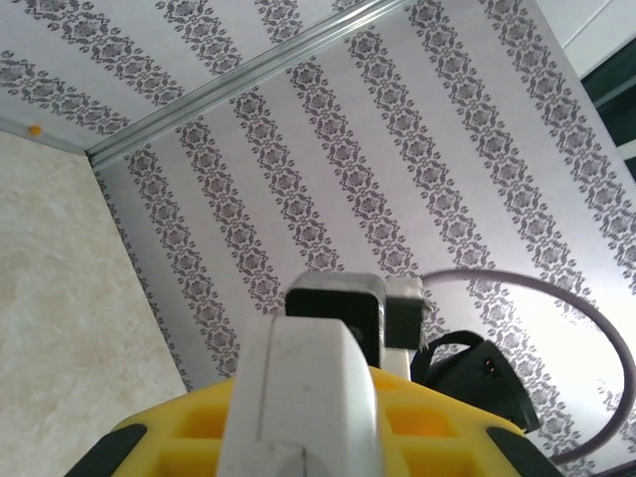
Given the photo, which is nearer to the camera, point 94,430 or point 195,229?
point 94,430

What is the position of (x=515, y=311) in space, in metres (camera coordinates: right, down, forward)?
(0.395, 0.135, 0.753)

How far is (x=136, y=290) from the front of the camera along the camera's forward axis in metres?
0.747

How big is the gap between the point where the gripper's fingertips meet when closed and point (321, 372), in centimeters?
3.8

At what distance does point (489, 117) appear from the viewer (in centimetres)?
76.1

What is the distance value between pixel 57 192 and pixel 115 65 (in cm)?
23.5

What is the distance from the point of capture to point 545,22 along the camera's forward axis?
0.750 metres

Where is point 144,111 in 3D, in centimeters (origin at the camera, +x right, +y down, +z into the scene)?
(-34.5, -26.9, 80.4)

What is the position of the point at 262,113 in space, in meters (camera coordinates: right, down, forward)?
(-0.102, -0.269, 0.820)

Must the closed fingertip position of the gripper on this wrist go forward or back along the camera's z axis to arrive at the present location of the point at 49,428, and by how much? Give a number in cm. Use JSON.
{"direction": "forward", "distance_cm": 36.0}

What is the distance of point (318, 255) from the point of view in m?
0.801

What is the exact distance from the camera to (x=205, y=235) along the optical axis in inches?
32.81

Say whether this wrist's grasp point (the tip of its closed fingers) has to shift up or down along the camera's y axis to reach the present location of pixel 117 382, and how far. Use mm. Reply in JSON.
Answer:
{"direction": "down", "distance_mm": 180}

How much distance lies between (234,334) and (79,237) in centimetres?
34.7

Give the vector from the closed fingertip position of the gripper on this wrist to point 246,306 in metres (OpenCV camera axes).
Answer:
(-0.135, 0.101, 0.724)

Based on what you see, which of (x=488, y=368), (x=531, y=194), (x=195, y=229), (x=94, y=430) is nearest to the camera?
(x=488, y=368)

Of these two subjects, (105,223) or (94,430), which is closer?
(94,430)

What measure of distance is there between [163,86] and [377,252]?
529 mm

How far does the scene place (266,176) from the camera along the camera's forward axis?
818 mm

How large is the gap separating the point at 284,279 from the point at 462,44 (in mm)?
590

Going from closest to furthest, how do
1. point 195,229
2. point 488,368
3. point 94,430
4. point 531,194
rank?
1. point 488,368
2. point 94,430
3. point 531,194
4. point 195,229

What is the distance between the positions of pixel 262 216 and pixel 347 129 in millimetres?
248

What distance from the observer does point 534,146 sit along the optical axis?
74.9cm

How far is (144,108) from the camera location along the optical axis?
793 mm

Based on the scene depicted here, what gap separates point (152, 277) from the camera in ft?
2.769

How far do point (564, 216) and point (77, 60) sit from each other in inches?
35.08
